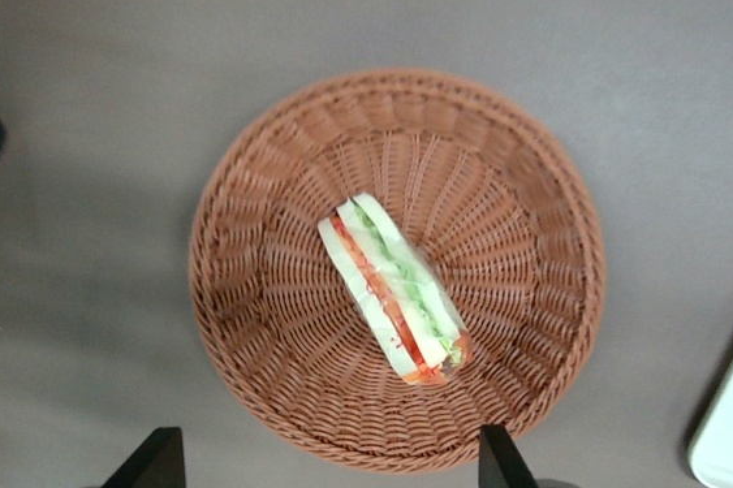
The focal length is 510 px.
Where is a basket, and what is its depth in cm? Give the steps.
Location: (244, 201)
Edges: (189, 271), (603, 271)
Size in the image = 603 − 189 = 414 px
True size ≈ 28.9 cm
Distance = focal length × true size ÷ size in the image = 510 × 28.9 ÷ 414 = 35.6 cm
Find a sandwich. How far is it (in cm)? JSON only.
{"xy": [392, 293], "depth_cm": 31.2}
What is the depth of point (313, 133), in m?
0.356
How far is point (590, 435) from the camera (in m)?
0.436
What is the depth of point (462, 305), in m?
0.393
